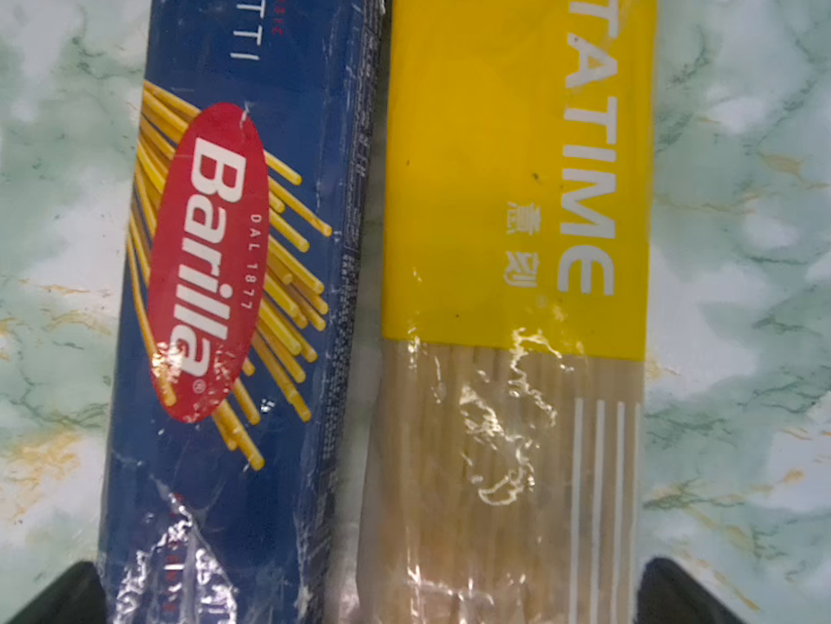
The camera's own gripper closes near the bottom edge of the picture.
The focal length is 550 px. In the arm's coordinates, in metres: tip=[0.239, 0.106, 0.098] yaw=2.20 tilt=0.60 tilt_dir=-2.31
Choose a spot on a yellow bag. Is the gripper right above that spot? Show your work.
Yellow bag: pixel (518, 96)
Spot straight below the gripper: (391, 497)
Gap right in the picture ≈ 0.036 m
Gap up in the picture ≈ 0.104 m
Picture right, in the arm's axes = (cos(yaw), sin(yaw)) = (cos(2.20), sin(2.20)) = (-0.589, 0.808)
Picture up, in the arm's axes = (-sin(yaw), cos(yaw)) = (-0.808, -0.589)
Move = gap right × picture right + gap up × picture up = 0.036 × (-0.589, 0.808) + 0.104 × (-0.808, -0.589) = (-0.105, -0.032) m
Goal = tip + move = (0.239, 0.106) + (-0.105, -0.032) = (0.134, 0.074) m
Length of the move = √((-0.105)² + (-0.032)²) = 0.110 m
Lined up (within 0.02 m)? 0.110 ≥ 0.02, so no
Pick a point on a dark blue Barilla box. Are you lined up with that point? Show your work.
Dark blue Barilla box: pixel (246, 225)
Spot straight below the gripper: (391, 497)
Gap right in the picture ≈ -0.040 m
Gap up in the picture ≈ 0.070 m
Picture right, in the arm's axes = (cos(yaw), sin(yaw)) = (cos(2.20), sin(2.20)) = (-0.589, 0.808)
Picture up, in the arm's axes = (-sin(yaw), cos(yaw)) = (-0.808, -0.589)
Move = gap right × picture right + gap up × picture up = -0.040 × (-0.589, 0.808) + 0.070 × (-0.808, -0.589) = (-0.033, -0.074) m
Goal = tip + move = (0.239, 0.106) + (-0.033, -0.074) = (0.206, 0.032) m
Length of the move = √((-0.033)² + (-0.074)²) = 0.081 m
Lined up (within 0.02 m)? 0.081 ≥ 0.02, so no
